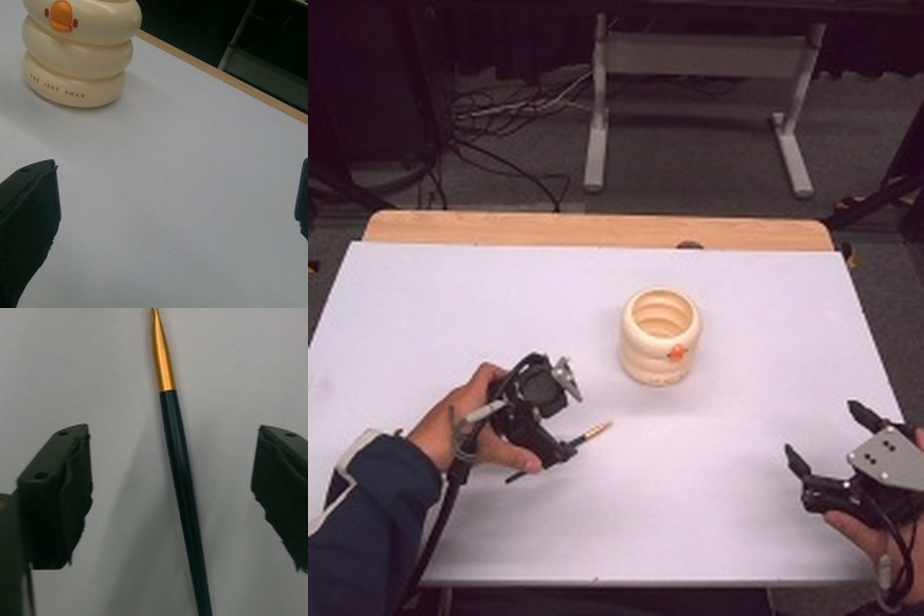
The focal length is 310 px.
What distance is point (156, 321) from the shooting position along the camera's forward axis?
13.4cm

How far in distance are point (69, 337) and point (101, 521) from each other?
81 millimetres

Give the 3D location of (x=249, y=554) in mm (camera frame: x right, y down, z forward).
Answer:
(41, 40, 134)

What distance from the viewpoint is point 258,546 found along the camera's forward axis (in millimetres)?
134

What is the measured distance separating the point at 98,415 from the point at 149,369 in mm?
30

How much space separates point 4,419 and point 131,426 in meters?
0.055

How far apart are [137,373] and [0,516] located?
8.7 cm

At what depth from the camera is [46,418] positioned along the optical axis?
0.134 m

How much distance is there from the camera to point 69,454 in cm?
8.8

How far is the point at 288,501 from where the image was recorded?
0.084 m

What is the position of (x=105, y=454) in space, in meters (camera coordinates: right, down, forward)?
(-0.021, -0.003, 0.134)

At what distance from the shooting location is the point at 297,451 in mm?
85

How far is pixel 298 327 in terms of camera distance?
137mm

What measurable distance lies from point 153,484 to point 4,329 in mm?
93

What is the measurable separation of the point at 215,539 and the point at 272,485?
0.050 meters

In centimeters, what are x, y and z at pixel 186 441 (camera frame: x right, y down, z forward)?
(1.4, -0.9, 13.5)

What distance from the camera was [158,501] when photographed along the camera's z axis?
0.134 meters

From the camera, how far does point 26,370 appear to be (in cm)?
13.4
